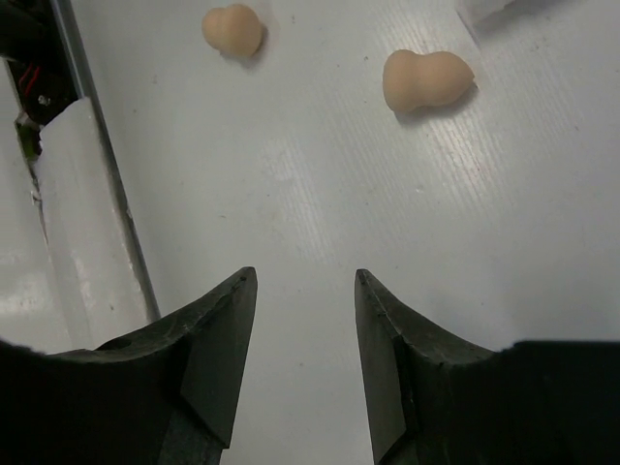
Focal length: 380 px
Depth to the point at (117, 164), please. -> 40.2 centimeters
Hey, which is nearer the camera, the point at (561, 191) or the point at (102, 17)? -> the point at (561, 191)
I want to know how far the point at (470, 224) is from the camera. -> 25.4 centimeters
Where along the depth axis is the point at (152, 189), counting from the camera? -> 38.0 centimeters
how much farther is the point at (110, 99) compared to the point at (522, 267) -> 16.8 centimeters
